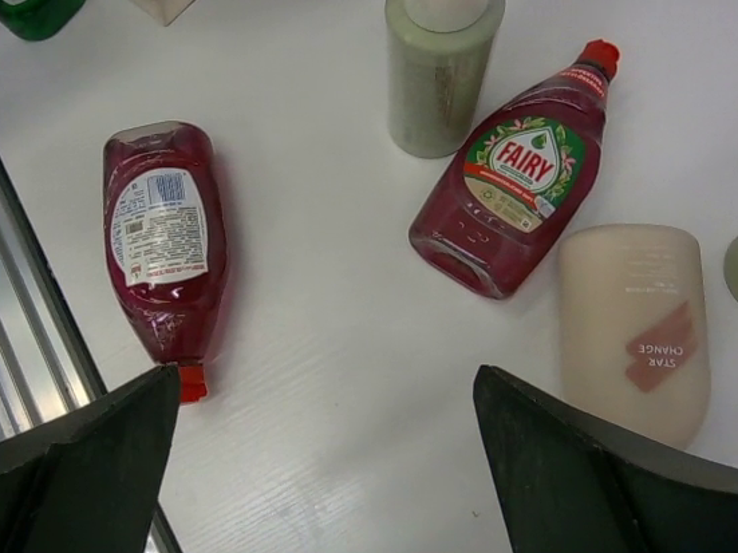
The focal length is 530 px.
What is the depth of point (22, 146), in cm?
45.5
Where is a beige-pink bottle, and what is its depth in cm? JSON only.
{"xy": [634, 308], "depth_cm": 30.7}
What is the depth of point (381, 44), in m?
0.439
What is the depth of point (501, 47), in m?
0.425
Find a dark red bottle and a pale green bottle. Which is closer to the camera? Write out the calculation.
Dark red bottle: at (166, 239), depth ~ 36.6 cm
Pale green bottle: at (442, 24), depth ~ 28.7 cm
Compare the depths: 28.7 < 36.6
Closer: pale green bottle
